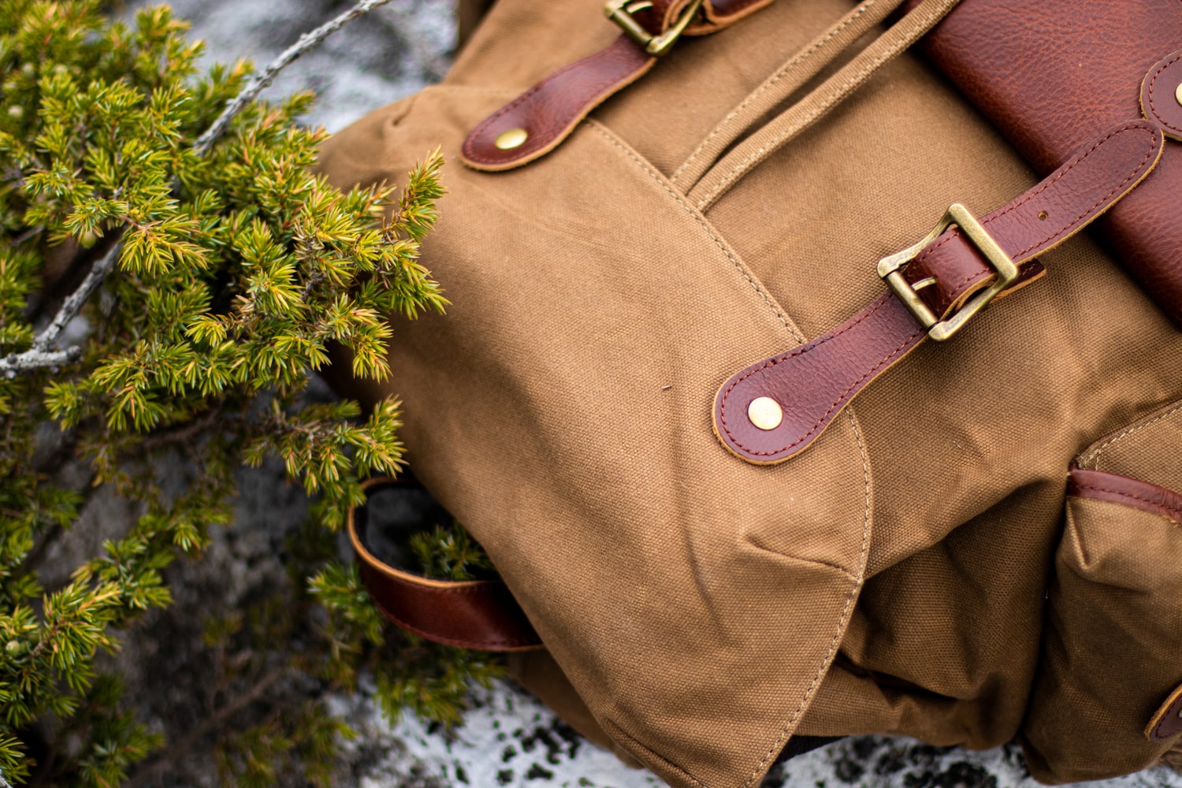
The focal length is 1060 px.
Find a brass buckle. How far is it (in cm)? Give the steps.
Location: (969, 306)
Edges: (905, 306), (995, 241)
Size in pixels = √((995 − 905)² + (306 − 241)²) = 111 px
Physical size ≈ 3.7 cm
Distance from the camera = focal length × physical size / size in pixels = 1060 × 3.7 / 111 = 35.3 cm
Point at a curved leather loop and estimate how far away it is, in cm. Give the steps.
Location: (441, 598)
Edges: (349, 539), (536, 648)
Size in pixels = √((536 − 349)² + (648 − 539)²) = 216 px
Physical size ≈ 8.8 cm
Distance from the camera = focal length × physical size / size in pixels = 1060 × 8.8 / 216 = 43.2 cm
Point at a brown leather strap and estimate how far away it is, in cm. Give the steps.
Location: (945, 291)
Edges: (725, 443), (1157, 131)
Size in pixels = √((1157 − 725)² + (443 − 131)²) = 533 px
Physical size ≈ 18.3 cm
Distance from the camera = focal length × physical size / size in pixels = 1060 × 18.3 / 533 = 36.4 cm
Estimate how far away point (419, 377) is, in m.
0.417
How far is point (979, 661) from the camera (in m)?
0.398
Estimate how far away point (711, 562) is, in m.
0.359
